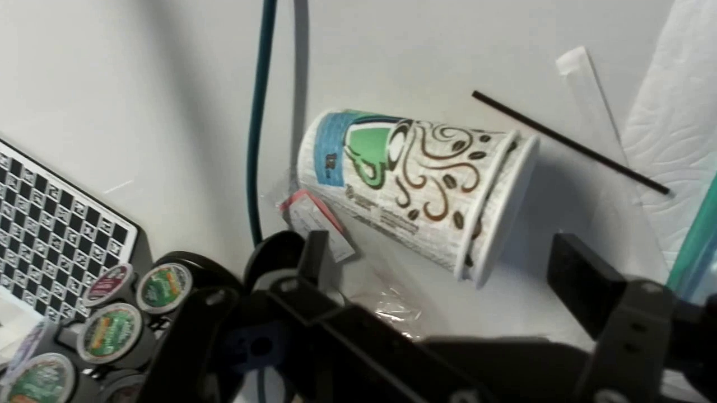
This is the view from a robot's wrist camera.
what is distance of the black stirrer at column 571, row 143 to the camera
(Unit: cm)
The camera is 23.3cm from the black stirrer at column 571, row 143.
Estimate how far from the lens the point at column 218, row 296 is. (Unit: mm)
106mm.
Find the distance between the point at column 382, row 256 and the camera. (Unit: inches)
Close to 13.1in.
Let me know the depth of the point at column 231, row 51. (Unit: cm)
30.3cm, roughly.
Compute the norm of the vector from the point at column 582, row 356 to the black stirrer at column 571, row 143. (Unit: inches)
About 6.7in apart.
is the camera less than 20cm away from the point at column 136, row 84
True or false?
false
